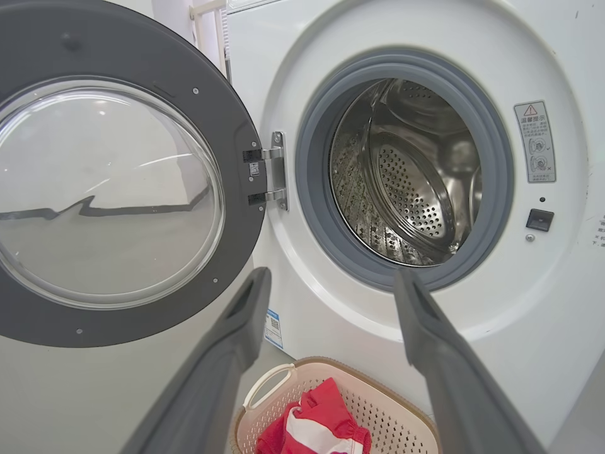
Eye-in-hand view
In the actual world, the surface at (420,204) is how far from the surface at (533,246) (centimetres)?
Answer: Roughly 39.8 centimetres.
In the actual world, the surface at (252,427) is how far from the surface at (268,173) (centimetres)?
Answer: Roughly 39.5 centimetres.
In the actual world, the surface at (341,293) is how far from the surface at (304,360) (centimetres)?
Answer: Roughly 13.3 centimetres.
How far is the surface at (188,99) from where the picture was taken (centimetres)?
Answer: Depth: 40.4 centimetres.
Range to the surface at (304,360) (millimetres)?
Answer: The depth is 533 millimetres.
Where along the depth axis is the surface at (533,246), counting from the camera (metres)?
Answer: It's about 0.309 metres away.
